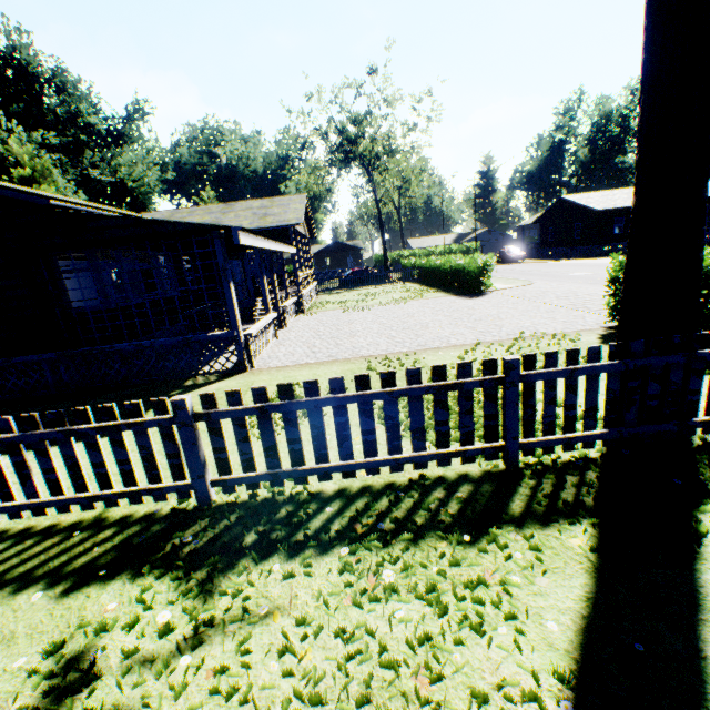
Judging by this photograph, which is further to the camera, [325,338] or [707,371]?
[325,338]

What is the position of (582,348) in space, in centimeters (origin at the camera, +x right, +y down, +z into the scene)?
(506, -14, 788)

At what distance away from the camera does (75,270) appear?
8547mm

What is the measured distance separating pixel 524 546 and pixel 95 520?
14.6 ft

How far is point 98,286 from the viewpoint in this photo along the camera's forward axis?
28.4 feet

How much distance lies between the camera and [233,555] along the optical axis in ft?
10.6

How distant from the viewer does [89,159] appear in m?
42.0

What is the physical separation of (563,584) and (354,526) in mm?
1739

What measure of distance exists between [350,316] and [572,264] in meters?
23.5

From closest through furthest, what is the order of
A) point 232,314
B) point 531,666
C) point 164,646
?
1. point 531,666
2. point 164,646
3. point 232,314

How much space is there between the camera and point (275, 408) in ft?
12.4

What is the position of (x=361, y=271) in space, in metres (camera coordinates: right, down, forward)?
(0.56, -7.72, 32.72)

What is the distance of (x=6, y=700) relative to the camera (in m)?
2.29

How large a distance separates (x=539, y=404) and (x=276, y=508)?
4.16m

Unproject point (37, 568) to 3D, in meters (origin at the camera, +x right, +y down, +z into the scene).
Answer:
(-3.02, 2.03, 3.38)

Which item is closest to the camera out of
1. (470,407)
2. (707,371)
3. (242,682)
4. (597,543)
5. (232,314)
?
(242,682)

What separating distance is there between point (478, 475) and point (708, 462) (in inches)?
90.1

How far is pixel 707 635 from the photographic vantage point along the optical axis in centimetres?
219

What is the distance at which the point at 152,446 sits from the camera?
389 centimetres

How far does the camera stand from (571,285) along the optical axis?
17.5m

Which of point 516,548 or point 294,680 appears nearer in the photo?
point 294,680

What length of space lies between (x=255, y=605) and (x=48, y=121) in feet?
185
